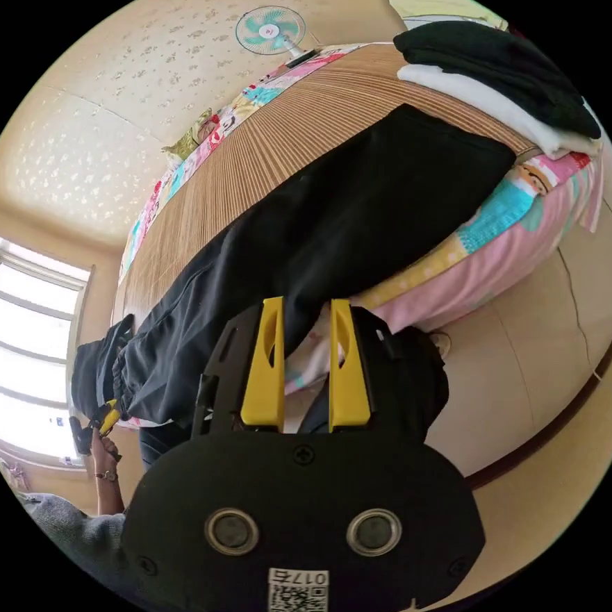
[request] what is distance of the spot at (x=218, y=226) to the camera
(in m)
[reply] Around 0.388 m
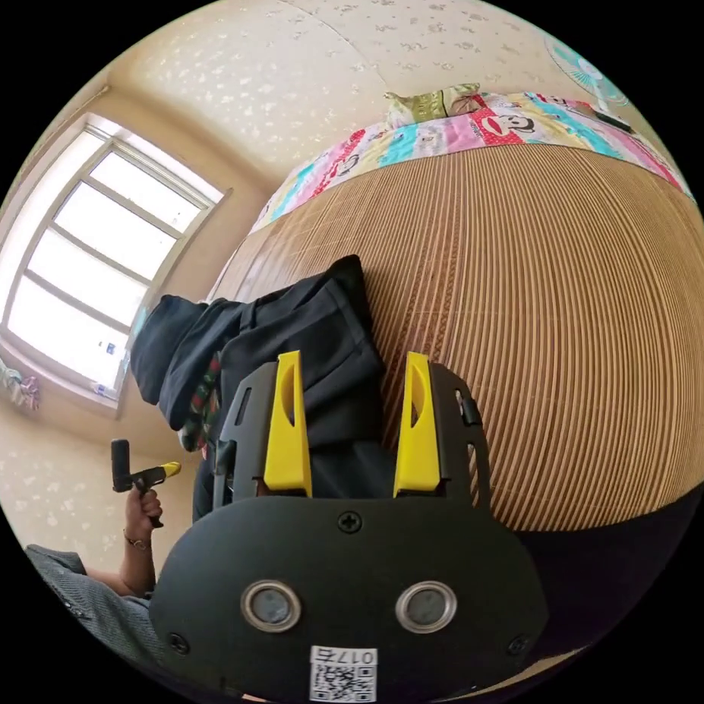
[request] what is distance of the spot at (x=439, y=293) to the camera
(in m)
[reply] Around 0.274 m
